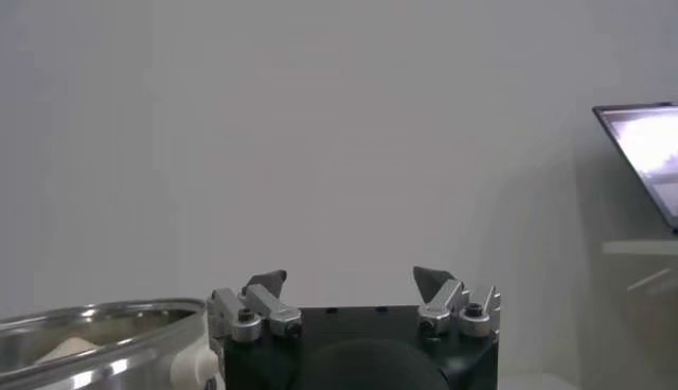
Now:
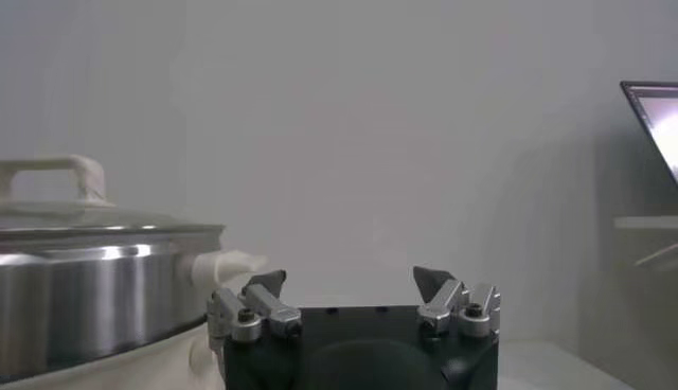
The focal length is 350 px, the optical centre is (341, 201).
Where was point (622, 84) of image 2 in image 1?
[594, 109]
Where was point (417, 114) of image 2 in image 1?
[399, 150]
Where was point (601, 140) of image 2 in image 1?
[580, 163]
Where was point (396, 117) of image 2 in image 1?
[378, 153]
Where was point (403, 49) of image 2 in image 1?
[380, 86]
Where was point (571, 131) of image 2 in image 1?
[551, 157]
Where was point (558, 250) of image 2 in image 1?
[549, 276]
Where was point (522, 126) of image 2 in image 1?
[503, 155]
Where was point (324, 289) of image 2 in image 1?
hidden
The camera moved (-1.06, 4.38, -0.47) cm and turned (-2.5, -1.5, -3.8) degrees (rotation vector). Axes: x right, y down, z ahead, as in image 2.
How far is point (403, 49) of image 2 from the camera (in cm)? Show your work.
Same point in image 1: (380, 86)
Lens distortion: small
With the camera's turn undone = (380, 86) rotated by (2.5, 1.5, 3.8) degrees = (398, 72)
Shift in y = 72 - 49 = 23 px
Pixels from centre = 72 - 201 = -129 px
Depth = (focal length * move down - pixels from centre * move ahead) / shift = (350 * 4.38 - (-129) * (-0.47)) / 23 = (1533 - 60.63) / 23 = 1472.37 / 23 = 64.0 cm
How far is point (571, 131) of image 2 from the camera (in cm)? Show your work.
Same point in image 1: (551, 157)
Lens distortion: small
With the camera's turn undone = (551, 157) rotated by (2.5, 1.5, 3.8) degrees = (568, 155)
Shift in y = 155 - 131 = 24 px
Pixels from centre = 155 - 201 = -46 px
Depth = (focal length * move down - pixels from centre * move ahead) / shift = (350 * 4.38 - (-46) * (-0.47)) / 24 = (1533 - 21.62) / 24 = 1511.38 / 24 = 63.0 cm
